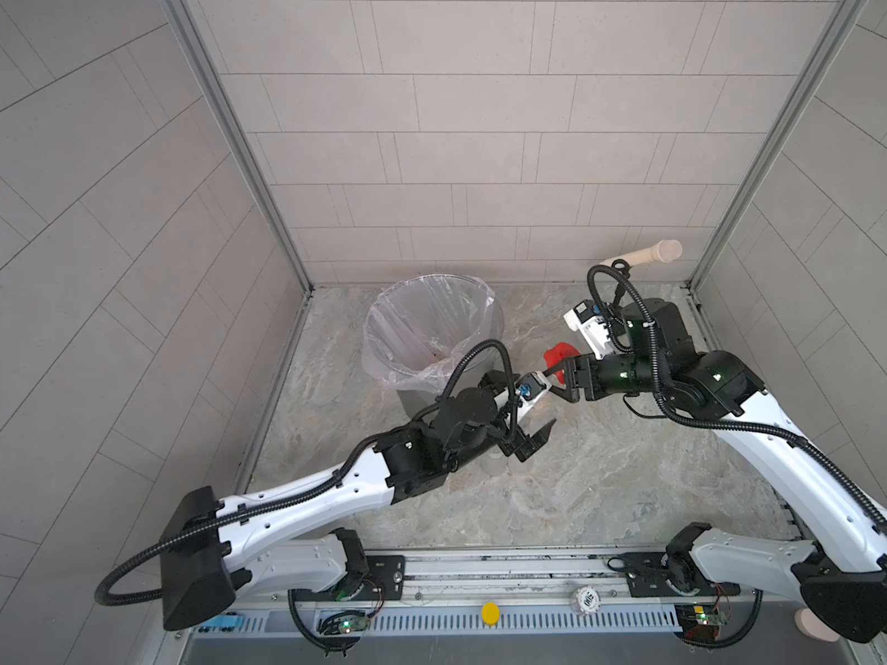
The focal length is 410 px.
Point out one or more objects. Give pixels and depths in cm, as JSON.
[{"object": "clear plastic bin liner", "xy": [412, 326], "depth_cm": 88.9}]
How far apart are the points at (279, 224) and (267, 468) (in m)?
0.598
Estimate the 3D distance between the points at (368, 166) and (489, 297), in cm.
46.3
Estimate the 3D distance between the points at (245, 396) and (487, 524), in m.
0.621
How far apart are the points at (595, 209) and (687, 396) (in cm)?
71.6
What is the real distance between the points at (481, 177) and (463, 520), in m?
0.772
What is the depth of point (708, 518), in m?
0.815
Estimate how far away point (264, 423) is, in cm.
96.7
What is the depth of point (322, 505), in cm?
45.1
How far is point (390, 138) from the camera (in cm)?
92.4
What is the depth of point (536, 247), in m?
1.171
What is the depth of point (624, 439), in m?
0.923
